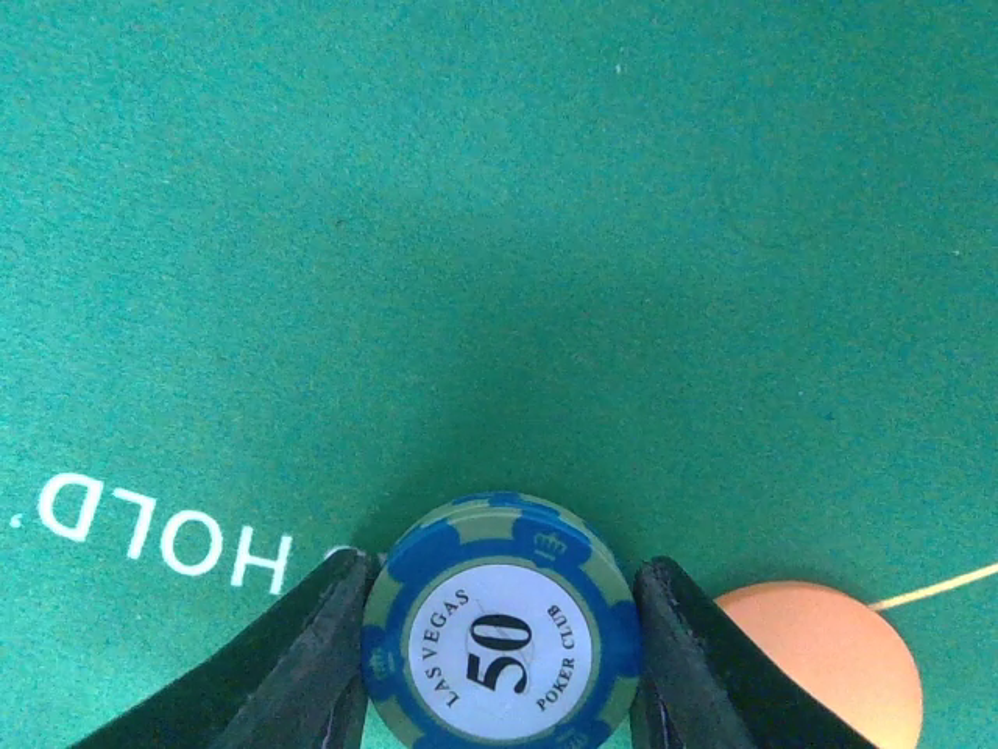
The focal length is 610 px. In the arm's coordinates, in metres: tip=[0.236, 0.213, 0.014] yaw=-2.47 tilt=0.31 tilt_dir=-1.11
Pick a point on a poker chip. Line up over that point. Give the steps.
Poker chip: at (501, 640)
Where the gripper would land: (506, 590)
Error right in the image: about -0.002 m
Error up in the image: about -0.001 m
Image right, in the arm's axes = (cos(yaw), sin(yaw)) = (cos(-2.47), sin(-2.47)) = (-0.783, -0.622)
Image up, in the arm's axes = (-sin(yaw), cos(yaw)) = (0.622, -0.783)
Move = error right * image right + error up * image up = -0.002 * (-0.783, -0.622) + (-0.001) * (0.622, -0.783) = (0.001, 0.002) m
New position = tip + move = (0.236, 0.213) + (0.001, 0.002) = (0.237, 0.215) m
Length of the move = sqrt(0.001^2 + 0.002^2) = 0.002 m
Lined up to begin with (within 0.02 m)? 0.002 < 0.02, so yes
